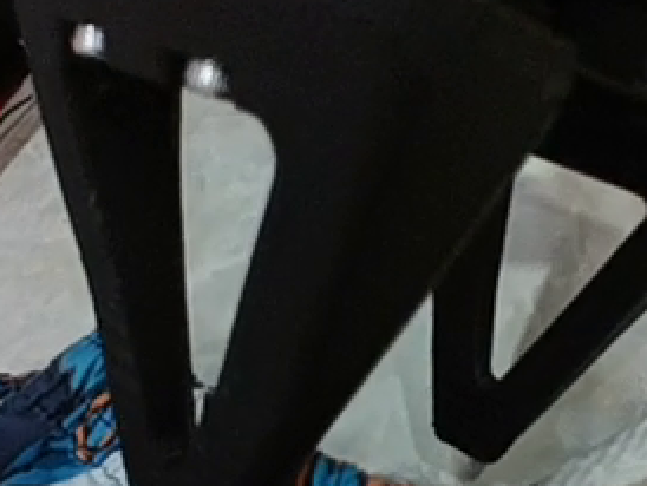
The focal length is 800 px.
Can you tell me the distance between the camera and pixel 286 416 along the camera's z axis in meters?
0.08

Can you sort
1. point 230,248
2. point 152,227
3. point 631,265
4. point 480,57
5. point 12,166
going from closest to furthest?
point 480,57
point 152,227
point 631,265
point 230,248
point 12,166

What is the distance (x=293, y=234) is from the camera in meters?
0.07

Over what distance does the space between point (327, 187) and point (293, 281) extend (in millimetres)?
10

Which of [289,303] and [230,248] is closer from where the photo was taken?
[289,303]

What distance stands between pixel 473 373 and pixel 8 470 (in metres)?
0.10

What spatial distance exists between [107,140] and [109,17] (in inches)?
0.69

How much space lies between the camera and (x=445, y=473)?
0.17 metres

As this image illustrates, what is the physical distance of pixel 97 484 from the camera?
15.4cm

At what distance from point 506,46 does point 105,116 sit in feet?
0.17

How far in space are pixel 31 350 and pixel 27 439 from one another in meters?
0.10

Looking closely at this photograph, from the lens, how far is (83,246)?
0.311 feet

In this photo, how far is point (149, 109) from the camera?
9.4 centimetres

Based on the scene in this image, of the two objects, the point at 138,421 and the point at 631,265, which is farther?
the point at 631,265

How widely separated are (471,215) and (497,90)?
1.2 cm

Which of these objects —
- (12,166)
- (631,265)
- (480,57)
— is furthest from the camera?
(12,166)

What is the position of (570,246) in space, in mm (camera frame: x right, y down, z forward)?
(65, 0, 205)

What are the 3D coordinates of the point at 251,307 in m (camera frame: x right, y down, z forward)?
(-0.007, 0.006, 0.074)

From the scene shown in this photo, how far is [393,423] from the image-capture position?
7.21 inches

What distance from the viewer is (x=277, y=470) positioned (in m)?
0.08

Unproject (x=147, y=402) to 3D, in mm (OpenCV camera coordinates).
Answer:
(-22, 19, 95)

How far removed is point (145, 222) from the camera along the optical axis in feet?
0.31

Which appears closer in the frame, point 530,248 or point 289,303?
point 289,303
